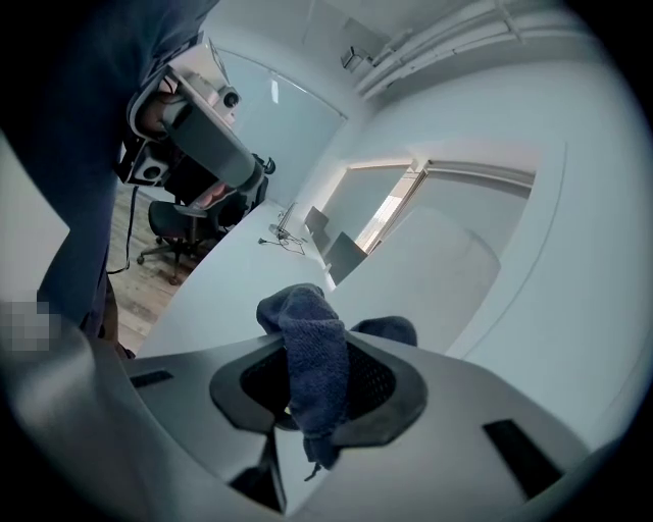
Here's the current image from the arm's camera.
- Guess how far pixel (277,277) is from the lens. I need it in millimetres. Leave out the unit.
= 593
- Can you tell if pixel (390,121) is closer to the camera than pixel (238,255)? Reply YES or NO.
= NO
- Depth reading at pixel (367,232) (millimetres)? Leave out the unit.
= 1179
